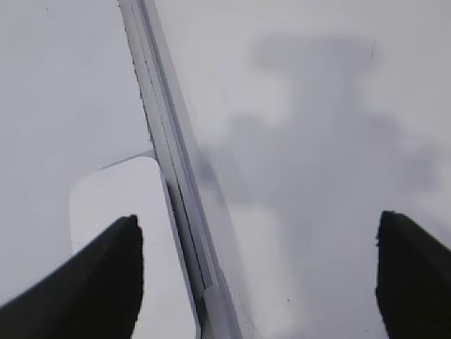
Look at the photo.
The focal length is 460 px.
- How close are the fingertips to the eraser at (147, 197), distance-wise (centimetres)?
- 21.1 centimetres
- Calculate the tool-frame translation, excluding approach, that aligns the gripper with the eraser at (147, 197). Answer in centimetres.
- left by 7.3 centimetres / down by 9.0 centimetres
